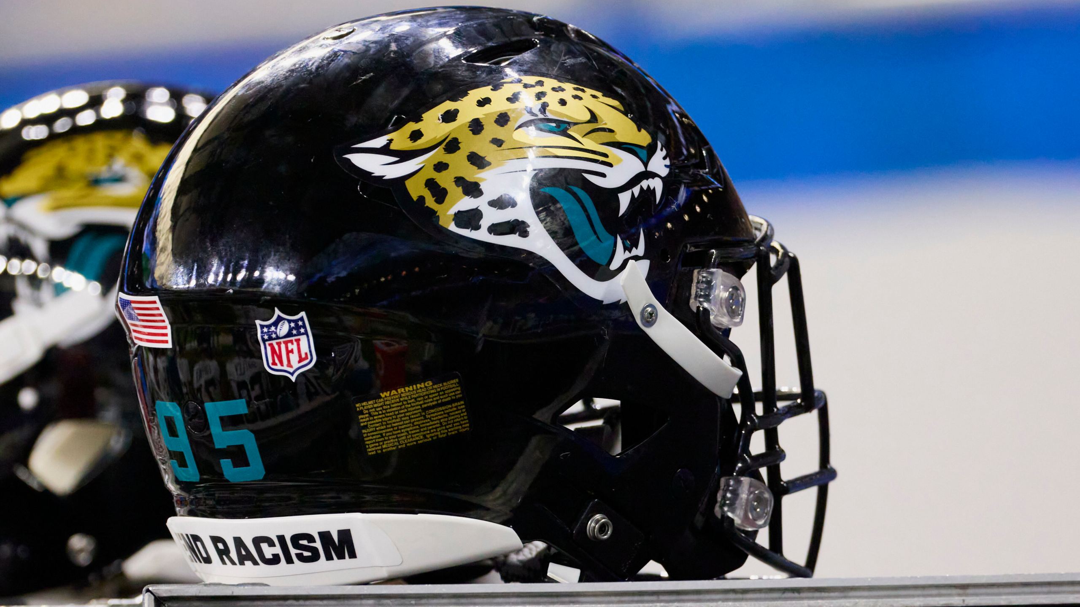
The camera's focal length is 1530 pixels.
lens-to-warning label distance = 70.7 cm.
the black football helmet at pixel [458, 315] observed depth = 70.5 cm.
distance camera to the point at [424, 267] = 70.0 cm.
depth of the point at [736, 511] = 78.4 cm.
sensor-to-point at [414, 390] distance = 70.5 cm.
